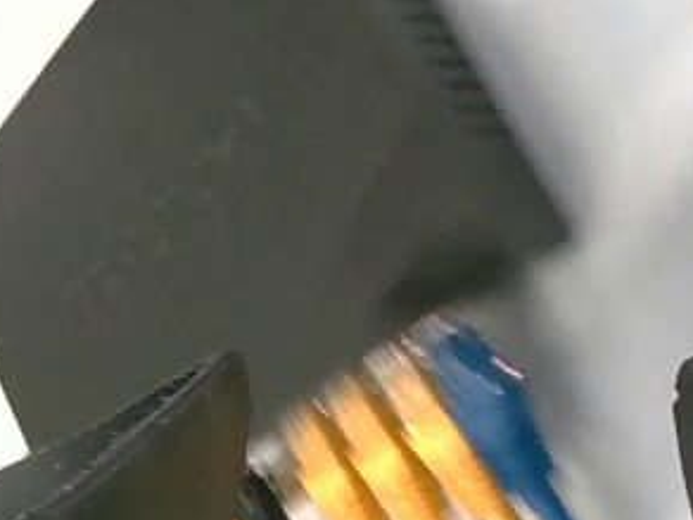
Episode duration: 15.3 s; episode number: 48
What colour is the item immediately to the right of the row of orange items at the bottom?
Blue
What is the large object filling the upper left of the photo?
A dark grey, flat, box-like object
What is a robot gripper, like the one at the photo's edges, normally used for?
It is used for grasping, holding and moving objects.
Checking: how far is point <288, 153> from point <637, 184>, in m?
0.068
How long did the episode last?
The episode lasted 15.3 seconds.
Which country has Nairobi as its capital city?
Nairobi is the capital of Kenya.
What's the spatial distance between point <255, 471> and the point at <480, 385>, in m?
0.072
